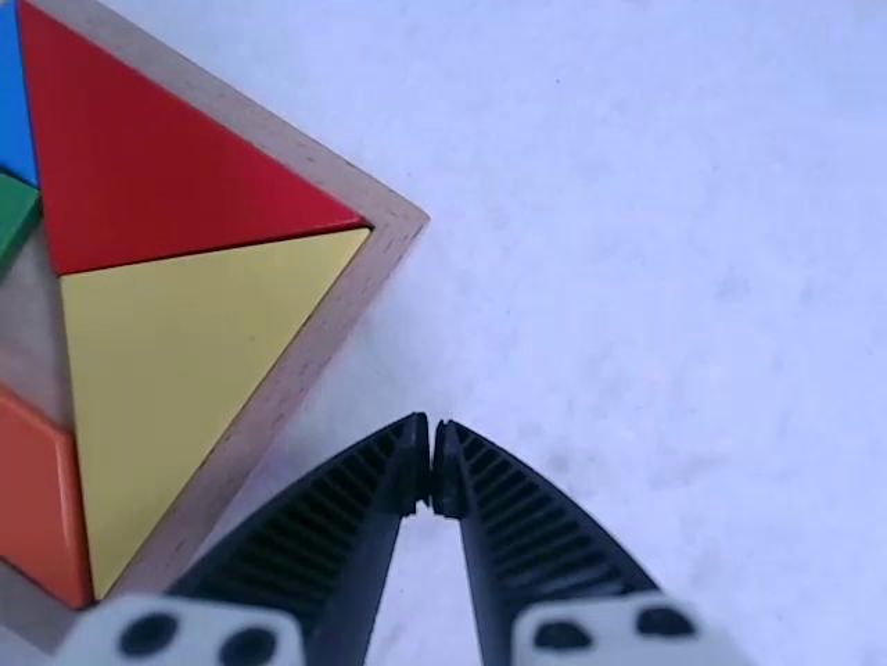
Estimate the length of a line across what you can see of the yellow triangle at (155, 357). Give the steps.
Real size ~ 4.7 cm
Edges: (63, 289), (235, 416)
Apparent size = sqrt((235 - 63)**2 + (416 - 289)**2) = 214 px
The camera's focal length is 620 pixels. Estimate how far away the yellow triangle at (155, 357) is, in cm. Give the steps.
Distance from the camera = focal length * real size / apparent size = 620 * 4.7 / 214 = 13.6 cm
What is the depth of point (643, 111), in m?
0.17
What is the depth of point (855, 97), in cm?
18.2
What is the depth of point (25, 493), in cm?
13.0
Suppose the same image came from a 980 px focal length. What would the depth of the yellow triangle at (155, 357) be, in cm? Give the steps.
Distance from the camera = focal length * real size / apparent size = 980 * 4.7 / 214 = 21.5 cm
